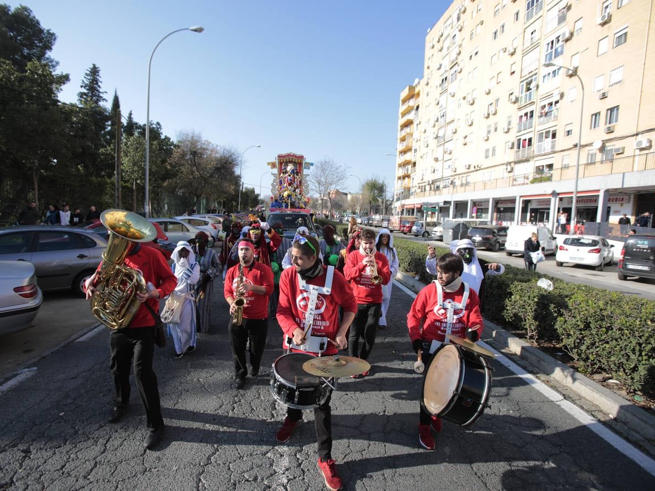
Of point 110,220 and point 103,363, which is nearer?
point 110,220

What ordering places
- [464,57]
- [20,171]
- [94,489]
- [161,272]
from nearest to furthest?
[94,489] → [161,272] → [20,171] → [464,57]

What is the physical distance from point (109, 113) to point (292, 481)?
47.4 m

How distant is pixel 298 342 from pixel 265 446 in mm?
1066

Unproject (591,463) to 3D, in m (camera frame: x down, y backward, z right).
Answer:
(1.75, -2.88, 2.12)

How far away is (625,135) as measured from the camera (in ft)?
81.6

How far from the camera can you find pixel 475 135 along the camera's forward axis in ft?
142

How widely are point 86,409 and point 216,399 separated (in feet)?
4.02

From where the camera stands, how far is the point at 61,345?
4.93 m

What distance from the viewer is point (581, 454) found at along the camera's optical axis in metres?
3.00

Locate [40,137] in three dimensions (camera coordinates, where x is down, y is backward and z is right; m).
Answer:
(-4.98, -15.96, -13.29)

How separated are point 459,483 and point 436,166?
5475 centimetres

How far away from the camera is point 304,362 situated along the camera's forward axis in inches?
102

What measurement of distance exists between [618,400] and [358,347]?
9.09 feet

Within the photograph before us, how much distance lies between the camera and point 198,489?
2.49 m

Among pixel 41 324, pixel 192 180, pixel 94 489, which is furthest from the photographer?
pixel 192 180

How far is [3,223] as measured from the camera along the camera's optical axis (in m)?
14.9

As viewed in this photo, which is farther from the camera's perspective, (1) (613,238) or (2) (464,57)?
(2) (464,57)

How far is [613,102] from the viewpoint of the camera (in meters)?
25.8

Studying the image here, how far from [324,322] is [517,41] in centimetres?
4332

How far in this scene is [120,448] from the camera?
2869mm

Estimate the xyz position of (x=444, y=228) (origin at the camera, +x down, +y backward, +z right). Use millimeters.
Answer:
(-1202, -25877, 8454)

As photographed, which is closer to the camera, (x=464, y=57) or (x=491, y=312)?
(x=491, y=312)
